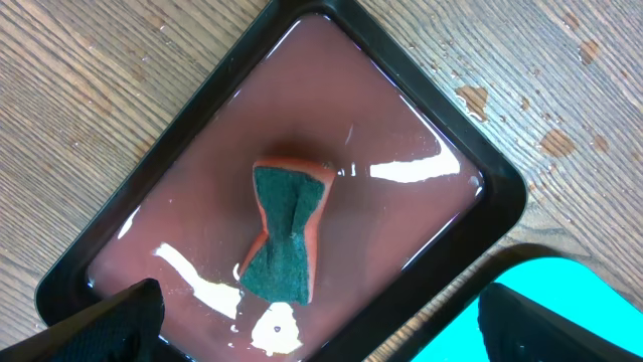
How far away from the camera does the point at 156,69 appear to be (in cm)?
21.3

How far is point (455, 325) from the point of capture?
0.249m

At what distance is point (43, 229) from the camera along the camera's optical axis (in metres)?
0.236

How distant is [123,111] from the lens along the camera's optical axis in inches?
8.63

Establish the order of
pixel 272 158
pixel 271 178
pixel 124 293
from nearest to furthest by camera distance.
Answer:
1. pixel 124 293
2. pixel 271 178
3. pixel 272 158

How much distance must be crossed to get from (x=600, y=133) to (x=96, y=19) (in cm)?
34.4

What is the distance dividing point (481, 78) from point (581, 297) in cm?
18.1

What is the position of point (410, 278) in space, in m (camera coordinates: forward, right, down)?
(0.232, 0.063, 0.069)

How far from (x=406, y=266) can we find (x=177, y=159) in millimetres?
178

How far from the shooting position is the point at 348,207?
0.231m

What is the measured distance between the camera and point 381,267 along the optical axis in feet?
0.788

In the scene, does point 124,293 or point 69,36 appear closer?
point 124,293

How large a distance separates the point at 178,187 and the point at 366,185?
0.428 ft

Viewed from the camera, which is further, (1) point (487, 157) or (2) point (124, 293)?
(1) point (487, 157)

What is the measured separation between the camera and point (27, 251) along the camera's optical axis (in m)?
0.240

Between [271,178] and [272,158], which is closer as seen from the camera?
[271,178]

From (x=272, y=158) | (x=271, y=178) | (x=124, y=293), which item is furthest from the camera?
(x=272, y=158)

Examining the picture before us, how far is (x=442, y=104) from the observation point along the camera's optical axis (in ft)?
0.615

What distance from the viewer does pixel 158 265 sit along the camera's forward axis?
0.784ft

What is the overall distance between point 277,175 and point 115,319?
13.0 centimetres

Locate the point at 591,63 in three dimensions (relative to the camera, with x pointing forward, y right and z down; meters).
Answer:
(0.214, 0.178, -0.077)

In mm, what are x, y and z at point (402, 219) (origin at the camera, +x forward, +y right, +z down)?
(232, 57, 28)

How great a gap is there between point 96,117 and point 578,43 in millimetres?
324
